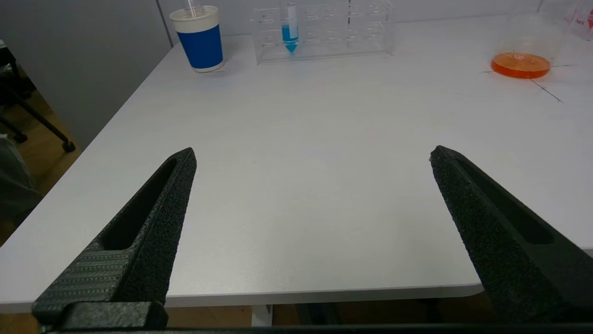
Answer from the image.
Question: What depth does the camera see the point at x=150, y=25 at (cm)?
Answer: It's roughly 70.7 cm from the lens.

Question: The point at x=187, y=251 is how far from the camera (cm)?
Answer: That's 24.9 cm.

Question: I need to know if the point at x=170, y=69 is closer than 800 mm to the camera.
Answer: yep

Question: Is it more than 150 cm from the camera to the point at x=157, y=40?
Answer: nope

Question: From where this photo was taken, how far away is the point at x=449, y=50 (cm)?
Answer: The camera is 50.9 cm from the point at x=449, y=50.

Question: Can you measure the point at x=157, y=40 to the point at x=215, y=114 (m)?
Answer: Estimated: 0.465 m.

